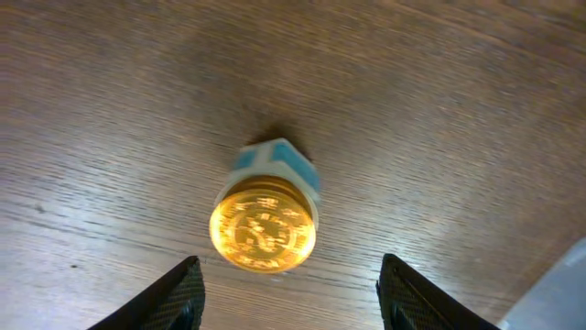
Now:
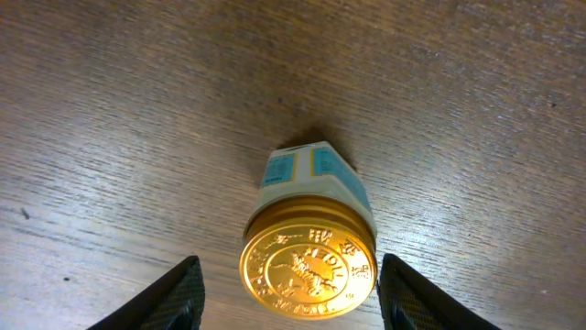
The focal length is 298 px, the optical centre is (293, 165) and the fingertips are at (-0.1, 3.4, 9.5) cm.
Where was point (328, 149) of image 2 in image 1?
[285, 144]
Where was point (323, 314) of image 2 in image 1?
[278, 268]
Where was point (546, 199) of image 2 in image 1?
[466, 180]
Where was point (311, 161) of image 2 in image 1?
[269, 153]
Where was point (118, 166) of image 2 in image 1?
[117, 164]
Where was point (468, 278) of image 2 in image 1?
[415, 251]
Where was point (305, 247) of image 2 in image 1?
[259, 213]
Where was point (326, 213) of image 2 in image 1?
[273, 186]
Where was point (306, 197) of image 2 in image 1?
[260, 176]
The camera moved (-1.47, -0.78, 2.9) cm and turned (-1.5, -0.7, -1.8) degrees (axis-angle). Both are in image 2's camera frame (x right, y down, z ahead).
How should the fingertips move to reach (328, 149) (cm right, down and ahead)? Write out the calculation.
In image 1: (285, 144)
Lens distortion: small
With the camera's turn undone = (285, 144) rotated by (1.5, 0.7, 1.8) degrees = (289, 136)
Disparity in x = 289 - 328 = -39 px
Pixels from centre = 289 - 293 = -4 px
Depth = (focal length × move right - pixels from centre × move ahead) / disparity = (298 × (-1.47) - (-4) × 2.9) / (-39) = (-438.06 - (-11.6)) / (-39) = -426.46 / (-39) = 10.9 cm
Right of the camera = (x - centre x) × depth / focal length = (328 - 293) × 10.9 / 298 = 1.3 cm
Down from the camera = (y - centre y) × depth / focal length = (149 - 165) × 10.9 / 298 = -0.6 cm
From the fingertips = (right, down, depth) - fingertips = (1.3, -0.6, 10.9) - (-0.1, 3.4, 9.5) = (1.4, -4.0, 1.4) cm
Between the fingers? no
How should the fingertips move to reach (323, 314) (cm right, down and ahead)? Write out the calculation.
In image 1: (278, 268)
Lens distortion: small
With the camera's turn undone = (278, 268) rotated by (1.5, 0.7, 1.8) degrees = (279, 259)
Disparity in y = 259 - 314 = -55 px
Pixels from centre = 259 - 165 = 94 px
Depth = (focal length × move down - pixels from centre × move ahead) / disparity = (298 × (-0.78) - 94 × 2.9) / (-55) = (-232.44 - 272.6) / (-55) = -505.04 / (-55) = 9.2 cm
Right of the camera = (x - centre x) × depth / focal length = (323 - 293) × 9.2 / 298 = 0.9 cm
Down from the camera = (y - centre y) × depth / focal length = (314 - 165) × 9.2 / 298 = 4.6 cm
From the fingertips = (right, down, depth) - fingertips = (0.9, 4.6, 9.2) - (-0.1, 3.4, 9.5) = (1.0, 1.2, -0.3) cm
Between the fingers? yes
